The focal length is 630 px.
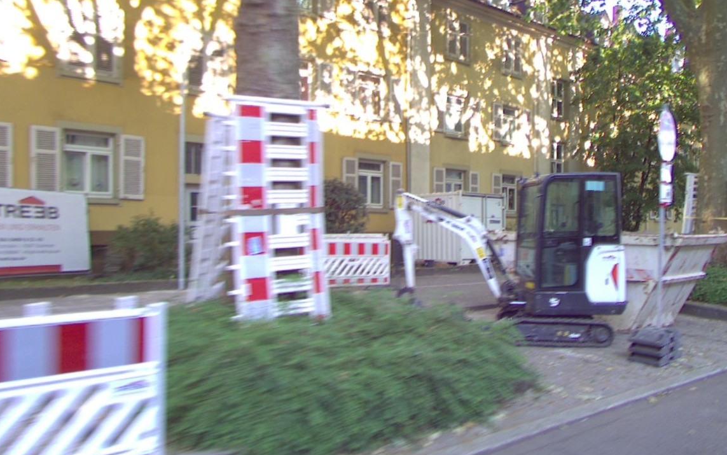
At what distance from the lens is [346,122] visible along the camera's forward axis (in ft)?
68.2

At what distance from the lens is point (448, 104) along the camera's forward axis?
2471 centimetres

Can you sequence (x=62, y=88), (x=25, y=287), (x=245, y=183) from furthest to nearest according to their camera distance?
(x=62, y=88)
(x=25, y=287)
(x=245, y=183)

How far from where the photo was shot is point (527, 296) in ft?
29.0

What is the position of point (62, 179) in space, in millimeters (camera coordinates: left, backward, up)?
(7259, -15466, 1106)

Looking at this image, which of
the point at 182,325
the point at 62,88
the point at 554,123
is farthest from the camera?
the point at 554,123

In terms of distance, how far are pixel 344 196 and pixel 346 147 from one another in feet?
13.1

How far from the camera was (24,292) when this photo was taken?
11904 millimetres

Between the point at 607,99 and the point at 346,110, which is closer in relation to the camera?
the point at 346,110

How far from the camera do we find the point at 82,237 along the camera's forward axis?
15.0m

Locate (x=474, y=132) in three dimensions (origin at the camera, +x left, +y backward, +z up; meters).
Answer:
(-4.50, -25.35, 3.69)

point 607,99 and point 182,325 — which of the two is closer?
point 182,325

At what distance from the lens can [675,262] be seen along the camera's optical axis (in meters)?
9.08

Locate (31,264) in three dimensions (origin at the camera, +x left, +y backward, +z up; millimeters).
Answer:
(7100, -13743, -760)

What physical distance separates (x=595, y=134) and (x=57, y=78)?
887 inches

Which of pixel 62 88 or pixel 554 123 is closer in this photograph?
pixel 62 88

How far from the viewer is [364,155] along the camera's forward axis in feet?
69.7

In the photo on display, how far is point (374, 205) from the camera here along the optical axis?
21.7 meters

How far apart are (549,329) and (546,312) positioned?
42cm

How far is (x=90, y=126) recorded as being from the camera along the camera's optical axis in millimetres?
15850

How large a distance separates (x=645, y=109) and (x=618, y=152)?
18.0 ft

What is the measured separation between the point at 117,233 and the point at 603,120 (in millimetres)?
24998

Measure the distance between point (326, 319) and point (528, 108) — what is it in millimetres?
23516
